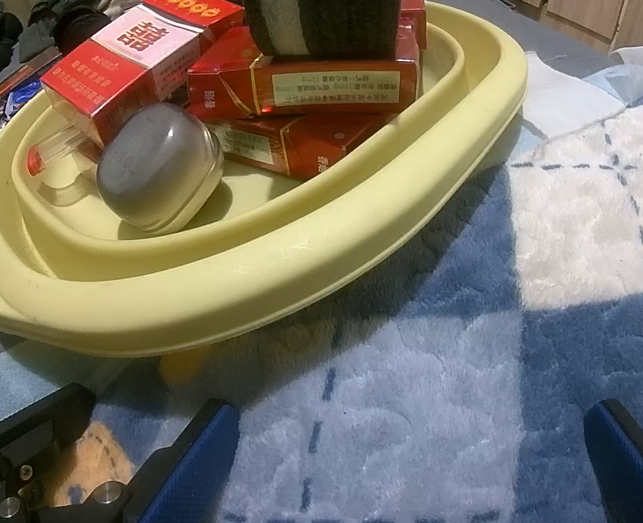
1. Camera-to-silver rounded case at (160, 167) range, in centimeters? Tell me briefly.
Somewhere near 16.3 centimetres.
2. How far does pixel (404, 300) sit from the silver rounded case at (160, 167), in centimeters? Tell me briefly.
Close to 11.3 centimetres.
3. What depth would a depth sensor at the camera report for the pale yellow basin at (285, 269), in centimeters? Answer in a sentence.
I'd estimate 11.4 centimetres.
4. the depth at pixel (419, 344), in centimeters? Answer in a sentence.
Its depth is about 15.0 centimetres.
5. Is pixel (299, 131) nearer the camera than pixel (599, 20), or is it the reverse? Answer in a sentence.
The nearer one is pixel (299, 131).
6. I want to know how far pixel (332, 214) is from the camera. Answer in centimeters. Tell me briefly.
Approximately 12.1 centimetres.
